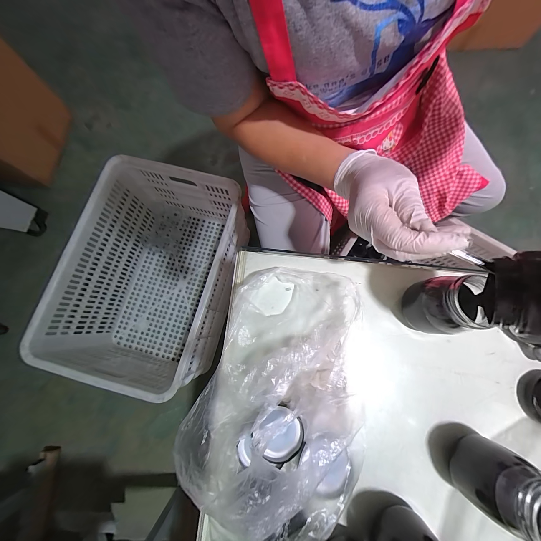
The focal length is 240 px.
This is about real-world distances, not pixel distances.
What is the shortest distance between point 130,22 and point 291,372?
5.916 ft

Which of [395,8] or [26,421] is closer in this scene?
[395,8]

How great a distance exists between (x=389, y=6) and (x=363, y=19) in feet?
0.077

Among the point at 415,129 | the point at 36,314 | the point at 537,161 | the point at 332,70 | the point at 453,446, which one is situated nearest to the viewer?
the point at 332,70

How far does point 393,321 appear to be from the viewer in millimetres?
317

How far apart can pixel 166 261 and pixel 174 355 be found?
0.373 m

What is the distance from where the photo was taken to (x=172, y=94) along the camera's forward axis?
1.220m

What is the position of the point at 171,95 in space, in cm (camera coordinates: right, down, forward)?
(-51.3, -91.0, 122.3)

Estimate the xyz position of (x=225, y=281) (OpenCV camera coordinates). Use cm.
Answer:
(-15.7, 3.8, 81.8)

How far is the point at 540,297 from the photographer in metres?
0.158

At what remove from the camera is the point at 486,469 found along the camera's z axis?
25.1 centimetres

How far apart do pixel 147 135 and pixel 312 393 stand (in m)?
1.322

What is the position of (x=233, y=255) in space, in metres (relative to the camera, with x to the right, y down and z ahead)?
(-0.129, -0.053, 0.819)

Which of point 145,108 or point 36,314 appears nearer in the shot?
point 36,314

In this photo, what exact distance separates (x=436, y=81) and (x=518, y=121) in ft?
4.123

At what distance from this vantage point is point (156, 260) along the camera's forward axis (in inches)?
38.21

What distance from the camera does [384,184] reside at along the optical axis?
0.215 m

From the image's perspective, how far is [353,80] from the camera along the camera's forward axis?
25.1cm

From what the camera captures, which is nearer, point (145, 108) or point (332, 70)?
point (332, 70)

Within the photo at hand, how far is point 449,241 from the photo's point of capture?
0.182 meters

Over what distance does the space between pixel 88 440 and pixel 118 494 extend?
0.217m

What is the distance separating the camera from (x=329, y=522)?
227 millimetres

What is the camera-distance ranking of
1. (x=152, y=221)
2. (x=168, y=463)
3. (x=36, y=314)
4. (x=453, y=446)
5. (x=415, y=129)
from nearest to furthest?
1. (x=453, y=446)
2. (x=415, y=129)
3. (x=36, y=314)
4. (x=168, y=463)
5. (x=152, y=221)
